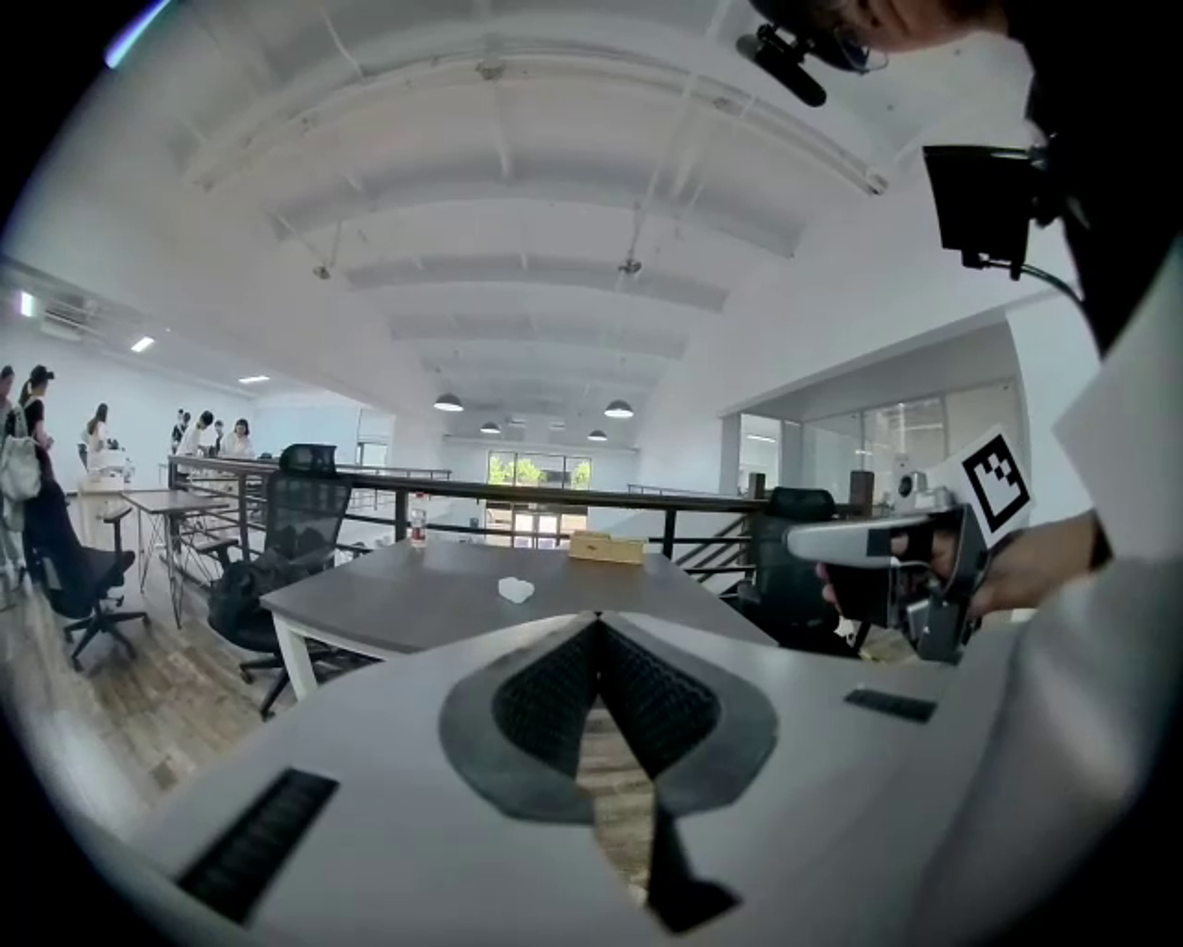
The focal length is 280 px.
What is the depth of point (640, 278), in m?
3.252
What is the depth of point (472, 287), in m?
3.472
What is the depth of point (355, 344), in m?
3.477
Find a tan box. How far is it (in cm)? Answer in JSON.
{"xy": [605, 544], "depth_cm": 112.7}
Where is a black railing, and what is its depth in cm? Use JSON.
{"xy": [557, 496], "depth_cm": 136.7}
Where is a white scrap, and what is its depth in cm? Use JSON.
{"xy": [514, 590], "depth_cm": 68.8}
